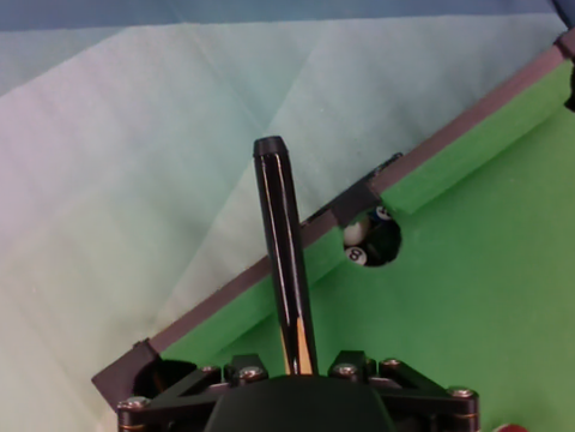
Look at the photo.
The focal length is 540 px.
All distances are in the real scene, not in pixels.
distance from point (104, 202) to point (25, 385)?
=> 0.142 m
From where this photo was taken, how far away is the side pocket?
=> 0.336 m
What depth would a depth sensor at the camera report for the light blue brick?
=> not in this picture
